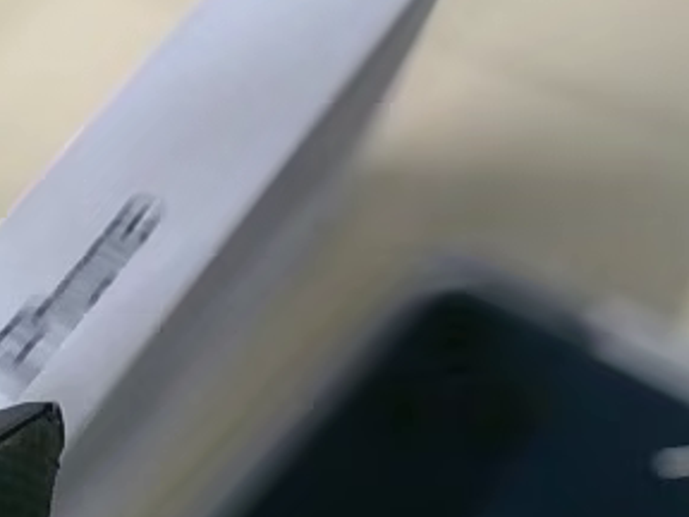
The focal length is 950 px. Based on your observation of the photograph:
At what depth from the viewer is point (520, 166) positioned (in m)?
0.25

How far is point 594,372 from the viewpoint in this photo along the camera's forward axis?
196 mm

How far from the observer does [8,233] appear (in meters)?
0.13

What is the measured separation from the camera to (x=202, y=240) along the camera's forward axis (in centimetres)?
13.0

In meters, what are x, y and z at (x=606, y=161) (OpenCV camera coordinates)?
(0.066, -0.024, 0.247)

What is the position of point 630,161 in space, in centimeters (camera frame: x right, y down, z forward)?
(7.2, -2.4, 24.6)

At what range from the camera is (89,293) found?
125 millimetres

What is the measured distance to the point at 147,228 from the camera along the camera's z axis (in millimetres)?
130

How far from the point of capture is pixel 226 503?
0.18 metres

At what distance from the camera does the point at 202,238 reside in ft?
0.43

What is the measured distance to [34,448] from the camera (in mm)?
91
